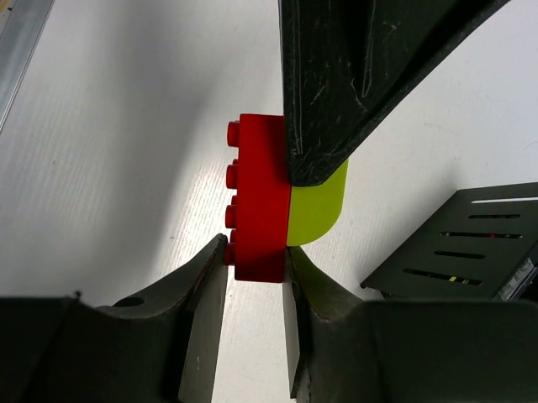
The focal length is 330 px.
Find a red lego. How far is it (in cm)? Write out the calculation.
Position in the image: (256, 213)
Opposite edges: (256, 280), (259, 115)
Apparent size = √((259 - 256)² + (280 - 115)²) = 165 px
True size ≈ 6.2 cm
Depth = focal length · true size / apparent size = 330 · 6.2 / 165 = 12.4 cm
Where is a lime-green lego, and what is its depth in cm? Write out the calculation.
Position in the image: (316, 205)
Opposite edges: (291, 199), (341, 206)
Apparent size = √((341 - 291)² + (206 - 199)²) = 50 px
True size ≈ 1.9 cm
Depth = focal length · true size / apparent size = 330 · 1.9 / 50 = 12.5 cm
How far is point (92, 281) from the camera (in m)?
0.247
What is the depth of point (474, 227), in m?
0.320
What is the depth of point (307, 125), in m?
0.104
